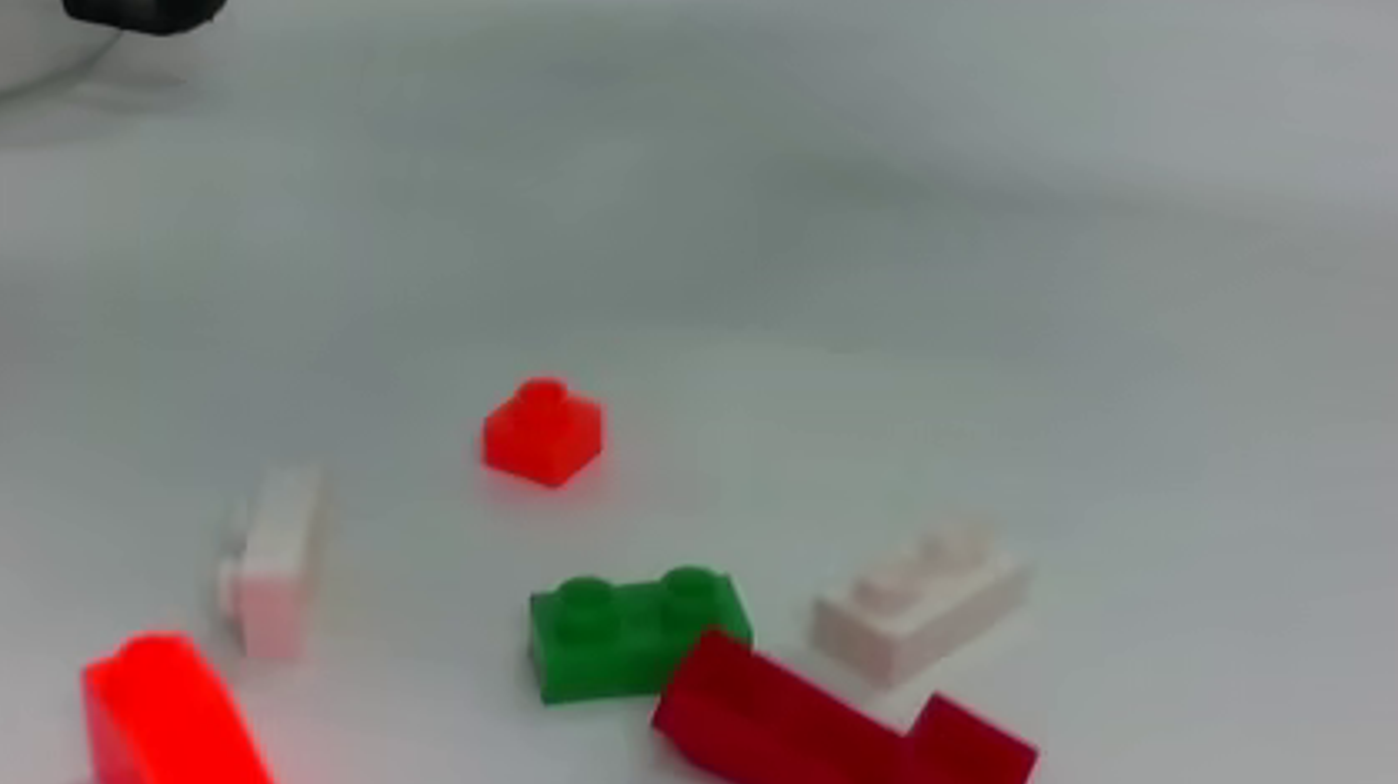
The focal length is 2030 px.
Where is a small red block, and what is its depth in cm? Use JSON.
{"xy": [545, 432], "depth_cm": 35.2}
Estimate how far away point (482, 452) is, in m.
0.364
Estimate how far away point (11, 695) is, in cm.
30.9
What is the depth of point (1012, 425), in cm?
36.5
